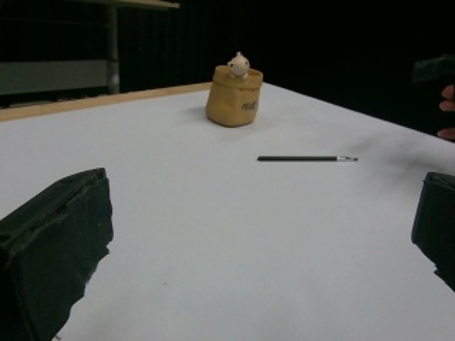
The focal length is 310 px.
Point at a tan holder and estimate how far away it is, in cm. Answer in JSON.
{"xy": [232, 105], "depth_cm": 45.6}
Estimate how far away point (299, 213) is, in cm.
29.8
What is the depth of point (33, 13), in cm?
144.1
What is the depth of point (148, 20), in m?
2.05
